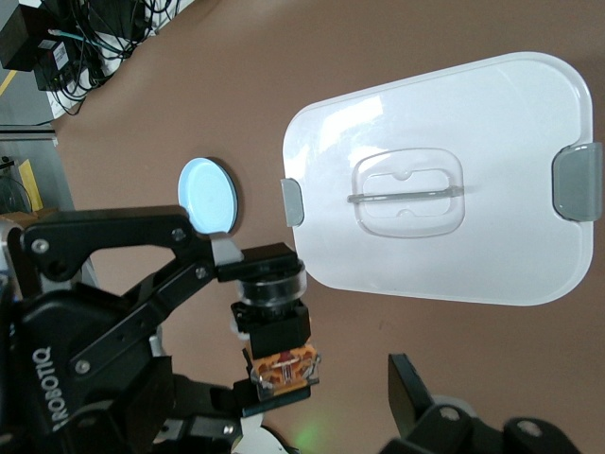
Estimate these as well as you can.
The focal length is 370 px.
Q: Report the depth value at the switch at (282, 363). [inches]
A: 9.2
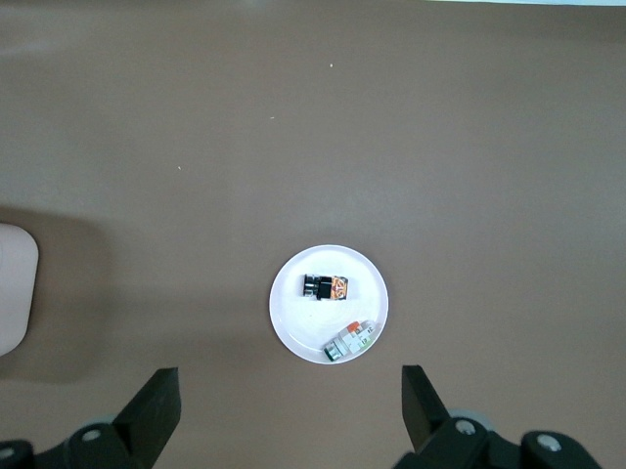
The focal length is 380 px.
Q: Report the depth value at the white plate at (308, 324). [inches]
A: 23.3
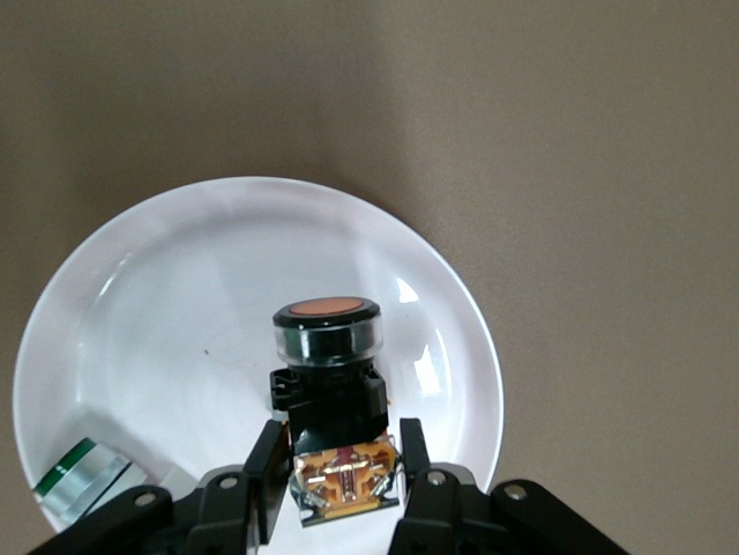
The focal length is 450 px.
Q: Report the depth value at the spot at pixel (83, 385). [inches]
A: 6.8
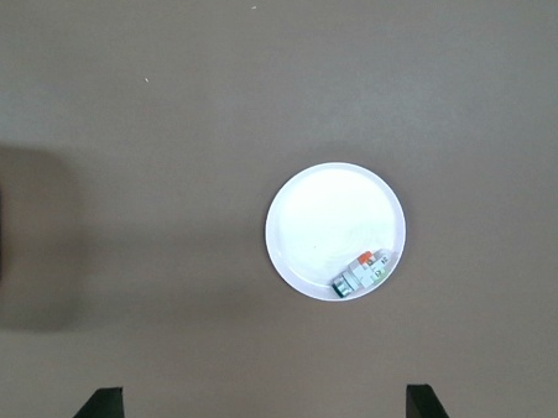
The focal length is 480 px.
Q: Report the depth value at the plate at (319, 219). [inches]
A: 25.1
